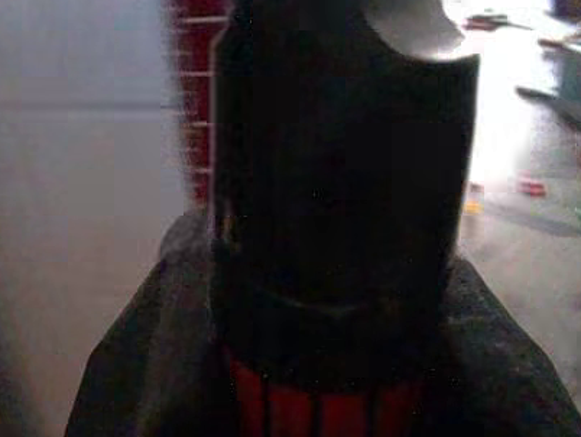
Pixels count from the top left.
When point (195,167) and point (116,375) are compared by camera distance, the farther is point (195,167).
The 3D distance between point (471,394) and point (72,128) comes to 59 centimeters.
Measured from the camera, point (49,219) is 66 centimeters away.
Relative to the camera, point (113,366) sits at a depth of 6 centimeters.
